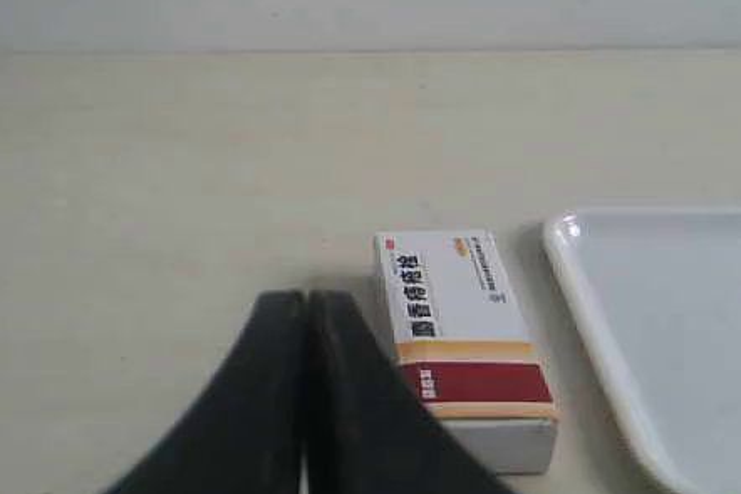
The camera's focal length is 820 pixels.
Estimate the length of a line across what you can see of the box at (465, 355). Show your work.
Physical size ~ 12.2 cm
Endpoints: (420, 231), (508, 473)
Size in the image = sqrt((508 - 420)**2 + (473 - 231)**2) = 258 px
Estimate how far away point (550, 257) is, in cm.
45.2
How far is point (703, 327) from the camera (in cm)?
40.8
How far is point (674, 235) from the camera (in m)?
0.475
